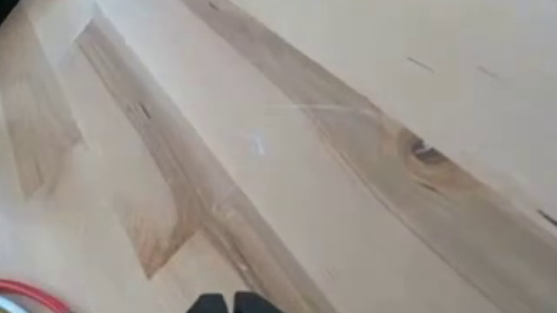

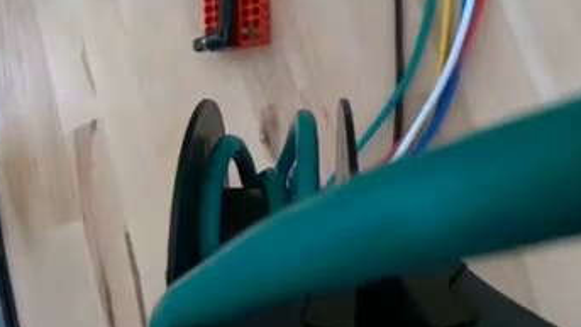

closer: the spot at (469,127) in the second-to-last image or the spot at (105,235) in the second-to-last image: The spot at (469,127) in the second-to-last image.
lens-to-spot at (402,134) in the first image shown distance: 0.157 m.
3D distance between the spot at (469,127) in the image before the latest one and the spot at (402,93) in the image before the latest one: 0.023 m.
